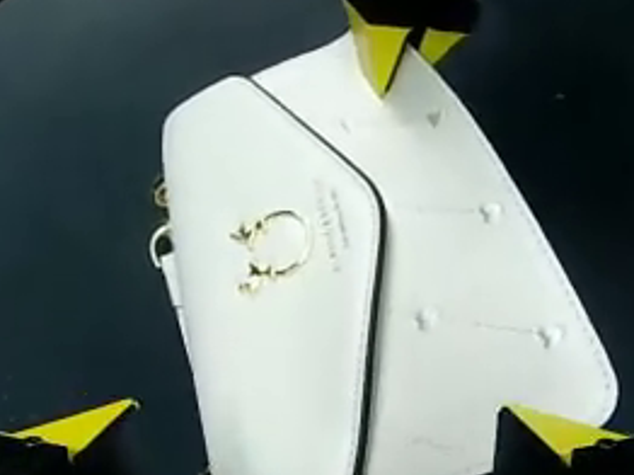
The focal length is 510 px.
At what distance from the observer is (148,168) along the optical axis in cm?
30.2

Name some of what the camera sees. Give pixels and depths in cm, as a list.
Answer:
- gold clasp (267,248): 18.4 cm
- bag (378,313): 16.4 cm

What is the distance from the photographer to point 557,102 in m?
0.224

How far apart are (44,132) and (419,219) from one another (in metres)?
0.334

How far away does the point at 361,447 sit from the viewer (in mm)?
144

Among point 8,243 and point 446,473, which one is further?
point 8,243

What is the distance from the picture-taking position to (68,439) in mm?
82

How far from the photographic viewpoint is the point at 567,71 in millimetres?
228

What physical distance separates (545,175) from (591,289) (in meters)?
0.056

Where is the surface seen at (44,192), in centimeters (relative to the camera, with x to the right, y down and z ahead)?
(-19.9, -3.3, 33.6)

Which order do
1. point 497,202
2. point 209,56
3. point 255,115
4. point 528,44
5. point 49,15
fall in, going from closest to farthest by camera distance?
point 497,202 < point 255,115 < point 528,44 < point 209,56 < point 49,15

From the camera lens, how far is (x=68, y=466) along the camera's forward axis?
0.074 metres

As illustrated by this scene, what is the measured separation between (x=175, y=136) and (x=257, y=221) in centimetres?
7.1

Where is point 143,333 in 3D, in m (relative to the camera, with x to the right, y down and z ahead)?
(-0.090, 0.050, 0.254)

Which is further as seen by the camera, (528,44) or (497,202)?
(528,44)

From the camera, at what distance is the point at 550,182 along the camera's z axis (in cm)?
21.0

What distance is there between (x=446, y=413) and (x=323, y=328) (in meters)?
0.048

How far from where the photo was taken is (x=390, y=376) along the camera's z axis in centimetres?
15.2
